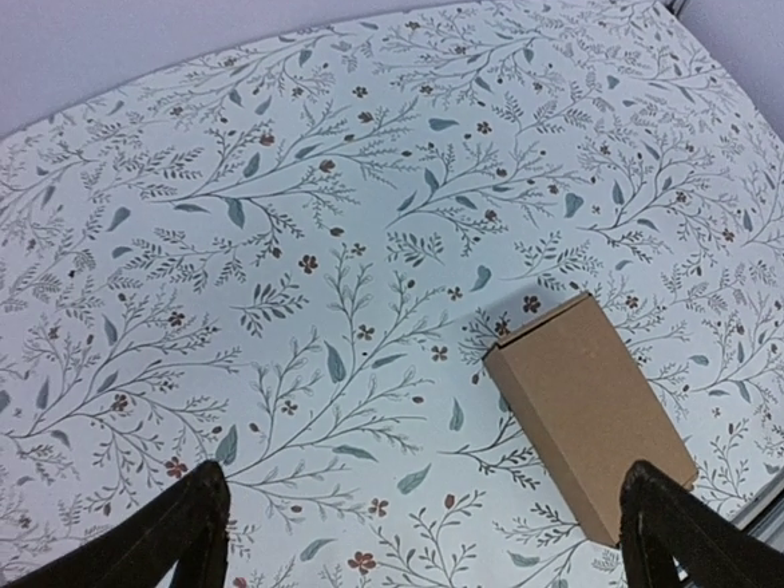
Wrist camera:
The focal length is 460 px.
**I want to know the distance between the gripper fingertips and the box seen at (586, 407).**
25.1 centimeters

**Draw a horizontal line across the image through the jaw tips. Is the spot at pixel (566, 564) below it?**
yes

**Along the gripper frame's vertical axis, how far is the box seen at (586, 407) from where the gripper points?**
14.0 centimeters down

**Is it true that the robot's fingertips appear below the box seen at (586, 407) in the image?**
yes

